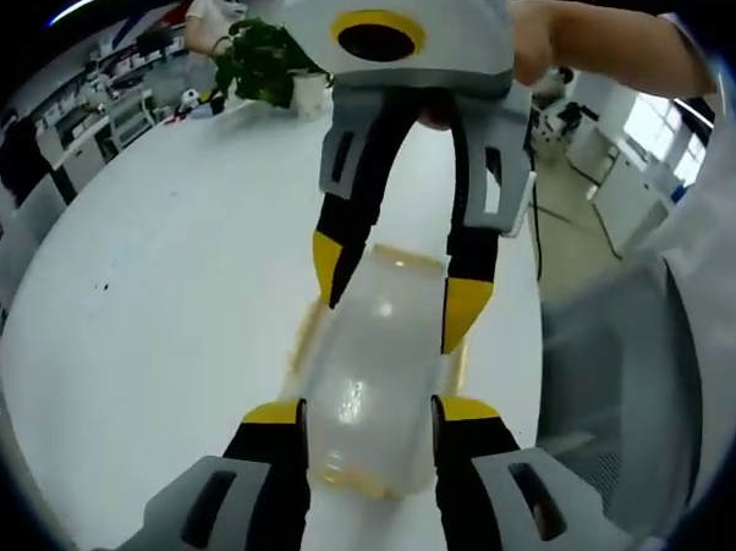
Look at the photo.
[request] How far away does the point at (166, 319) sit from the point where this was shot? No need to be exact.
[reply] Roughly 23 cm from the viewpoint.
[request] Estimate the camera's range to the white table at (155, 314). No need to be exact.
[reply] Close to 23 cm.
